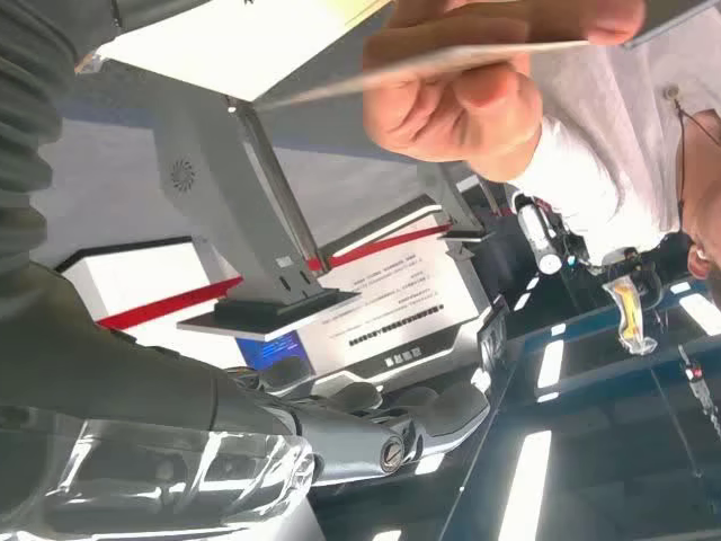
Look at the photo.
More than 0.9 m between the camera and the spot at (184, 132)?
yes
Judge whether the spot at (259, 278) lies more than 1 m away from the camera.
yes
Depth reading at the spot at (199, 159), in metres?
1.4 m
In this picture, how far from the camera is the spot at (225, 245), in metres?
1.4 m
